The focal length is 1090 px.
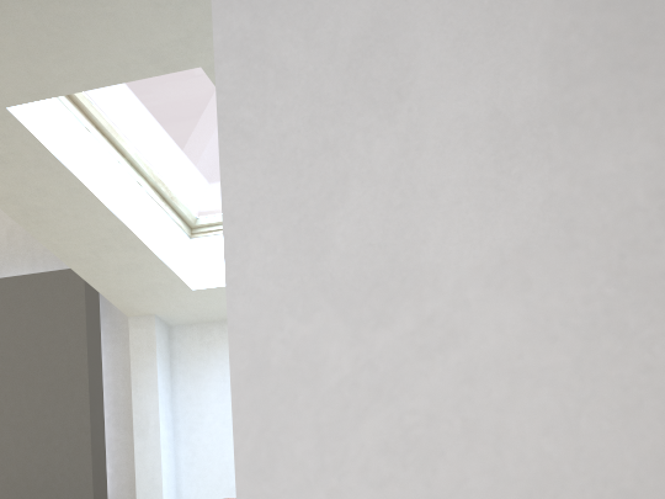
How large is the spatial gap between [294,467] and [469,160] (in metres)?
0.23

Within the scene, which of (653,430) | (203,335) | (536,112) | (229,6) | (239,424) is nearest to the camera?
(653,430)

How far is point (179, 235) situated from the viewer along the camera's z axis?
664 cm

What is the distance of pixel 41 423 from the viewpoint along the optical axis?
8.10 metres

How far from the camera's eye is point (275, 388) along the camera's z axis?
73cm

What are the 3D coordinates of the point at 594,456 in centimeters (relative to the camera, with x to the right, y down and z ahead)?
(16, 12, 64)

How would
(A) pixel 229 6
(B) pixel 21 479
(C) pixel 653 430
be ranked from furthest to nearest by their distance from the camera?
(B) pixel 21 479
(A) pixel 229 6
(C) pixel 653 430

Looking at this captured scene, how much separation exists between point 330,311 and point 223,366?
6.35 m

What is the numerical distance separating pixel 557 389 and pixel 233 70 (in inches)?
12.4

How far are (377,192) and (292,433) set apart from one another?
0.55 feet

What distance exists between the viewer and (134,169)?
20.5 feet

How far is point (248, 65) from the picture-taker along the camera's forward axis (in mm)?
773

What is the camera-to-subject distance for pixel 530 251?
2.23 feet

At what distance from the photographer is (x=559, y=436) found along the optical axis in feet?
2.15

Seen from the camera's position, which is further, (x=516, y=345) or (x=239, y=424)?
(x=239, y=424)

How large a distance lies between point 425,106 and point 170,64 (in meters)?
4.29

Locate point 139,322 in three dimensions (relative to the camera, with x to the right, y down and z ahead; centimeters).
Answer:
(-125, 47, 708)

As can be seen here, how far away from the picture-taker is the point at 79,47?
4830 mm

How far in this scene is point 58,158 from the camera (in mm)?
5590

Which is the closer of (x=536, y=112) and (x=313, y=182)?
(x=536, y=112)

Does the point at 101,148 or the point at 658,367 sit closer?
the point at 658,367

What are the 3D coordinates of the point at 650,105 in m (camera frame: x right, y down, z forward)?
(0.19, -0.08, 0.66)

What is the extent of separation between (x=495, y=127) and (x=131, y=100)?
5.24 m
